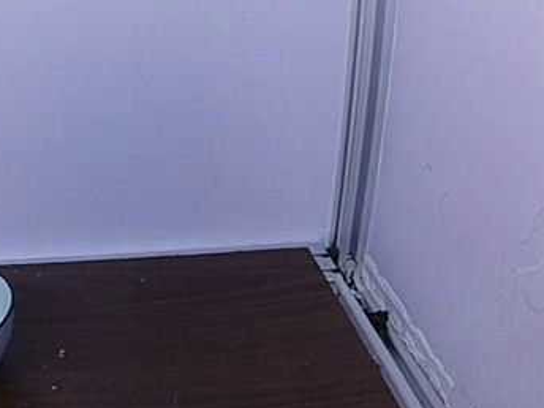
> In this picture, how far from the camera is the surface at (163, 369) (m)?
I'd say 0.344 m.
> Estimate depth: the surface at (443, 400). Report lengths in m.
About 0.356 m.
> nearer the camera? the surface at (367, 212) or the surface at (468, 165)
The surface at (468, 165) is closest.
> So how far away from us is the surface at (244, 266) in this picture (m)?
It's about 0.477 m away.
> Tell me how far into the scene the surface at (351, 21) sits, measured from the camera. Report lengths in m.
The surface at (351, 21) sits about 0.468 m away.
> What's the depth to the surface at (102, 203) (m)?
Its depth is about 0.483 m.
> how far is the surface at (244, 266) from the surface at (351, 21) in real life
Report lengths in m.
Estimated: 0.243 m.
